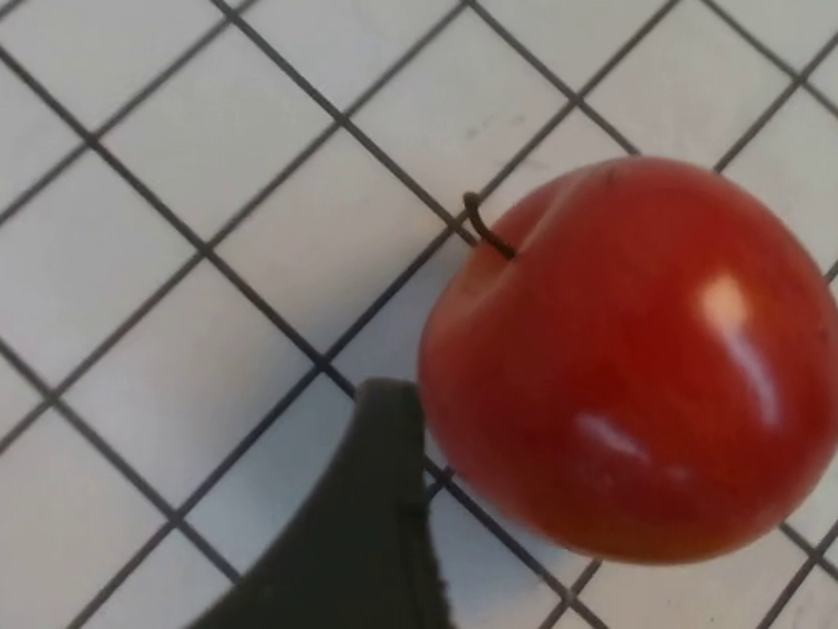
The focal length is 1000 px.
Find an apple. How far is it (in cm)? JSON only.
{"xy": [638, 362], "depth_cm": 14.3}
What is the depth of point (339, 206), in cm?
23.5
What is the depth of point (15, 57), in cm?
23.4
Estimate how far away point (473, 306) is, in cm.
16.8
